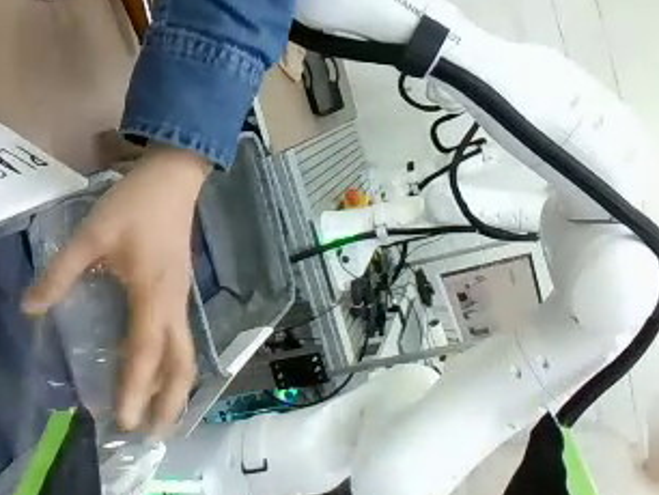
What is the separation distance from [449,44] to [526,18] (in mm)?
2831

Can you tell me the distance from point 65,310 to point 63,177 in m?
0.151

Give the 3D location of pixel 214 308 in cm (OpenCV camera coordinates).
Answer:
(-14.0, 7.5, 94.2)

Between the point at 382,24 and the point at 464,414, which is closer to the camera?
the point at 382,24

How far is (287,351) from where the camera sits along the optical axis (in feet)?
7.189

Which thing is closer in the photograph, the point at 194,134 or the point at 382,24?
the point at 194,134

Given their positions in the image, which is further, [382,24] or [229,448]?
[229,448]

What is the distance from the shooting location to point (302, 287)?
204.6 cm

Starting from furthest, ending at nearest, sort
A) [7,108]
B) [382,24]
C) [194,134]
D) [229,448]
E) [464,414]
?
[229,448], [464,414], [7,108], [382,24], [194,134]

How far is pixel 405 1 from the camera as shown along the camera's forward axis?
576 millimetres

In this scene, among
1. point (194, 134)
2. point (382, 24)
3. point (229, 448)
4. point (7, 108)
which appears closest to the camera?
point (194, 134)

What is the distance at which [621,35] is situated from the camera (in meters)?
3.100

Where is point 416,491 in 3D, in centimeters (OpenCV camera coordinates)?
(9.8, 26.5, 82.2)

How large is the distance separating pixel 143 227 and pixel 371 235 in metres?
1.564

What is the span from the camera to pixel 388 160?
3048mm

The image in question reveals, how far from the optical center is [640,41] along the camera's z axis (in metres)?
3.090

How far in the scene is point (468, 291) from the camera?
2.912 m

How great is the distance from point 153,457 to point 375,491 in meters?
0.333

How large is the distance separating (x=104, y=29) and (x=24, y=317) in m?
0.390

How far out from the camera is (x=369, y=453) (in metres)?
0.860

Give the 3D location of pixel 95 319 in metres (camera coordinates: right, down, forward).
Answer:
(-0.202, 0.063, 0.657)

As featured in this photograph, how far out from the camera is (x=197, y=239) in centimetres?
94.4

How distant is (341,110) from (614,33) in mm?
1423
